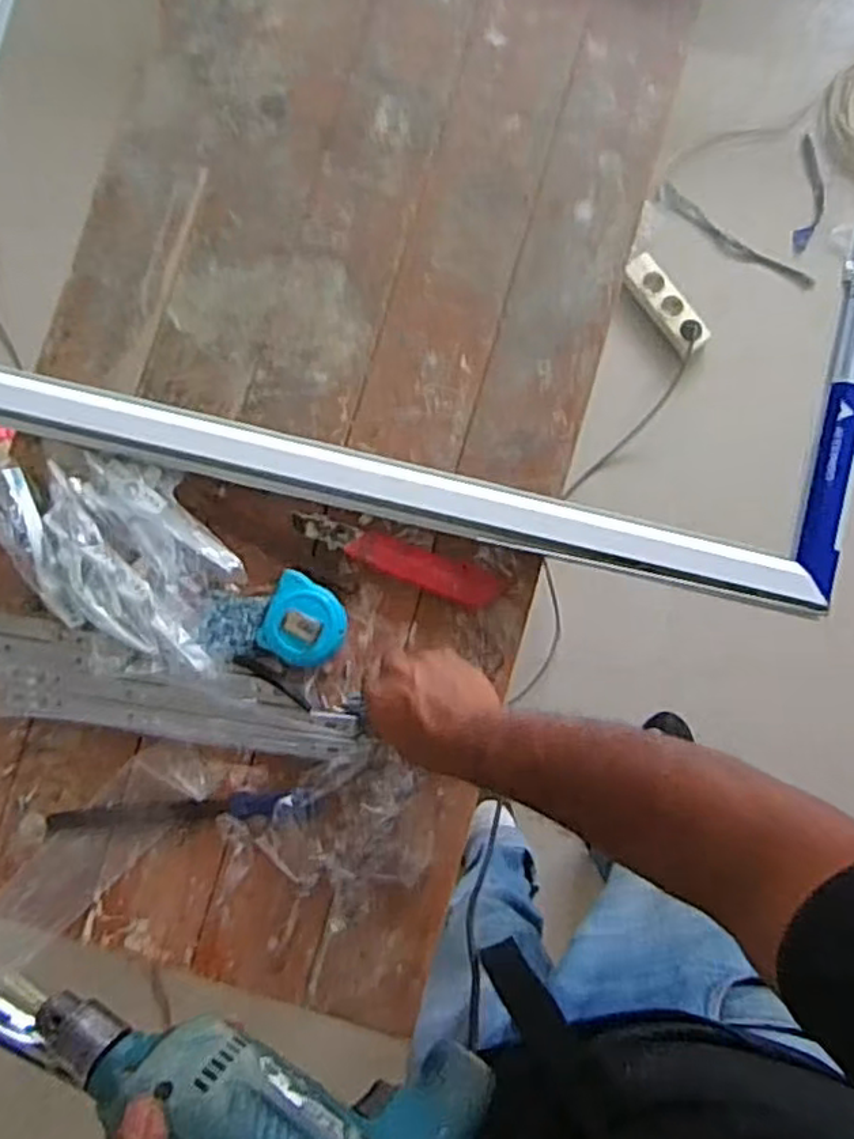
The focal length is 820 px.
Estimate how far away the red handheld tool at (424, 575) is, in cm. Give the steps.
Edge pixels: (347, 543), (500, 595)
Real size across the view: about 13.8 cm
Apparent size = sqrt((500 - 347)^2 + (595 - 543)^2) = 162 px
Distance = focal length * real size / apparent size = 820 * 13.8 / 162 = 69.9 cm
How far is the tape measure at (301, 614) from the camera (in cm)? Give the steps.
Edge pixels: (325, 587), (285, 666)
Real size across the view: about 7.5 cm
Apparent size = sqrt((325 - 285)^2 + (666 - 587)^2) = 89 px
Distance = focal length * real size / apparent size = 820 * 7.5 / 89 = 69.1 cm
